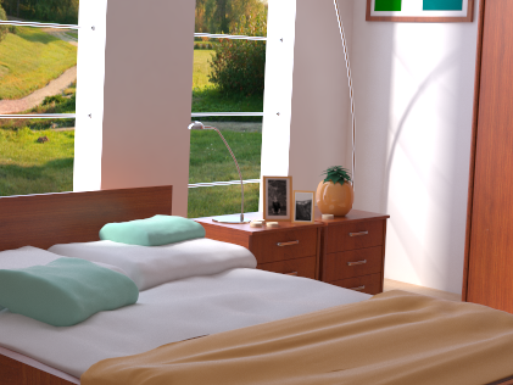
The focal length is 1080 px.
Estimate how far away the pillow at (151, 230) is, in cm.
419.5
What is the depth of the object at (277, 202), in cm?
458.9
